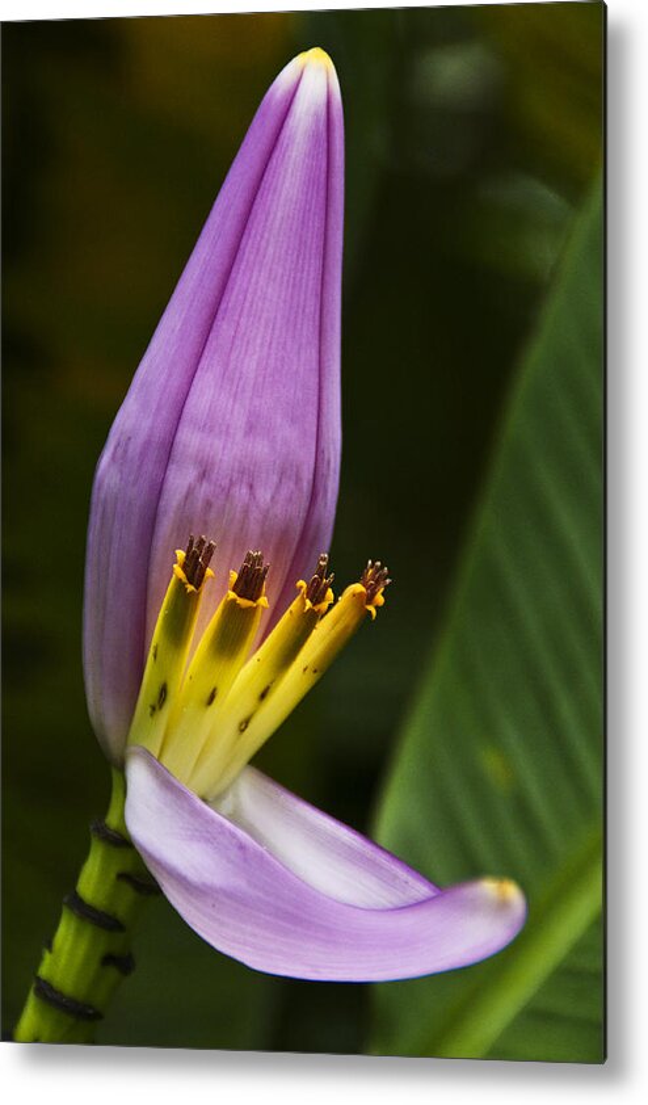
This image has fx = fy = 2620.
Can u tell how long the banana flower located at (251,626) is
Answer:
197 millimetres
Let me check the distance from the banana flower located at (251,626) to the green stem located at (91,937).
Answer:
81 millimetres
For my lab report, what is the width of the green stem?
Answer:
17 millimetres
